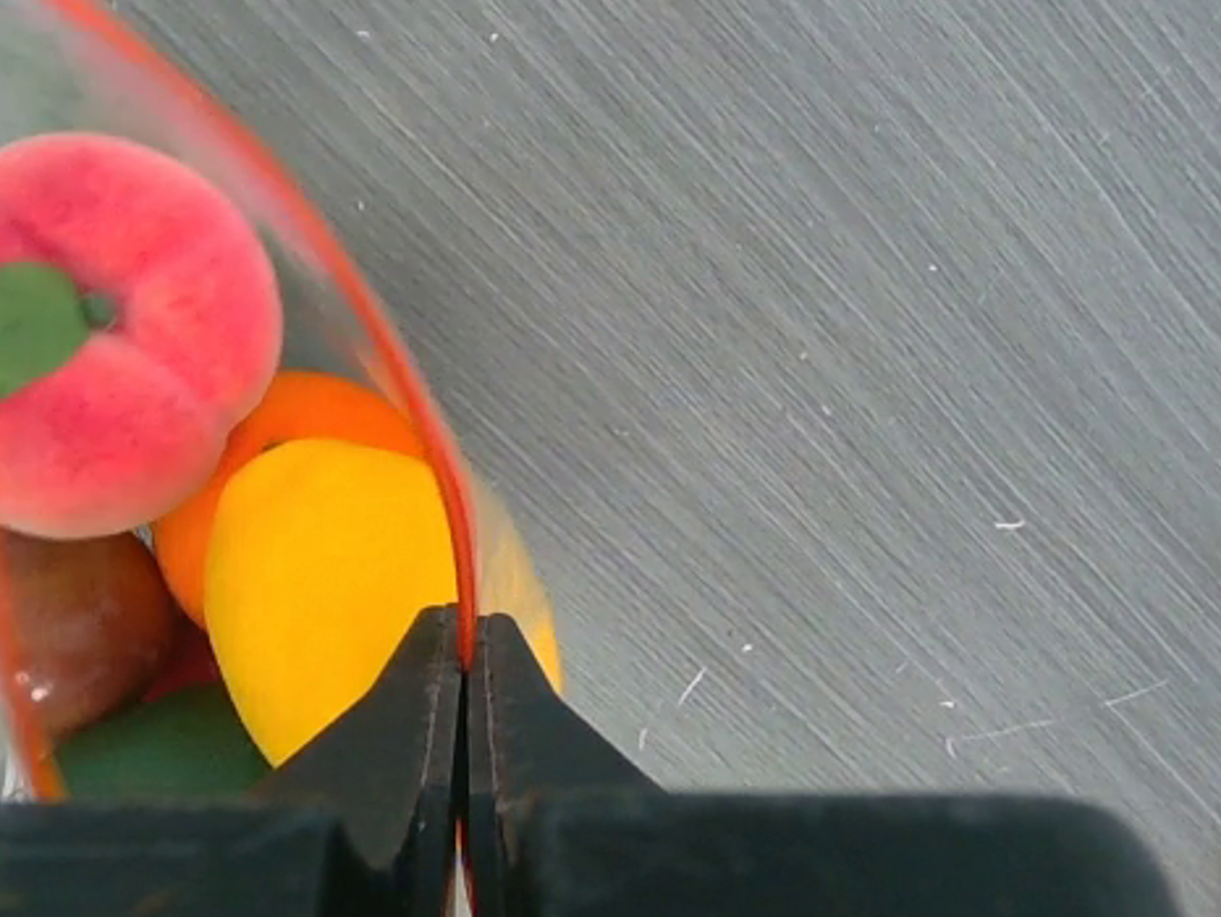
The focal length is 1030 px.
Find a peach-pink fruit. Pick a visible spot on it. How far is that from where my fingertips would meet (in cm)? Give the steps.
Where the fingertips would meet: at (463, 628), depth: about 14.9 cm
Peach-pink fruit: at (106, 441), depth: about 20.4 cm
Ahead = object depth - fingertip depth = 20.4 - 14.9 = 5.5 cm
Right of the fingertips: about -7.2 cm
Down from the fingertips: about -3.0 cm
Distance = sqrt(ahead^2 + right^2 + down^2) = sqrt(5.5^2 + (-7.2)^2 + (-3.0)^2) = 9.5 cm
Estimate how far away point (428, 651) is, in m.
0.123
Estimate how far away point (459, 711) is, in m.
0.105
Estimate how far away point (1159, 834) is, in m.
0.419
